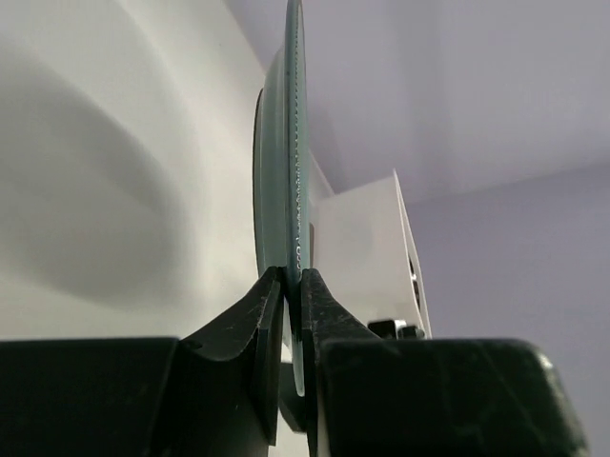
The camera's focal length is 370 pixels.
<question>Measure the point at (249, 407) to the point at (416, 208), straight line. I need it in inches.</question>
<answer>40.9 in</answer>
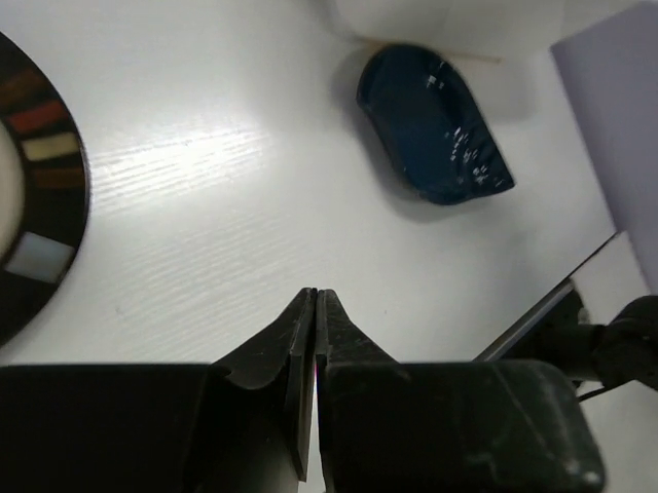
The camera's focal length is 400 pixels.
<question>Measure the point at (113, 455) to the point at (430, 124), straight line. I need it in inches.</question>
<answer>16.0 in</answer>
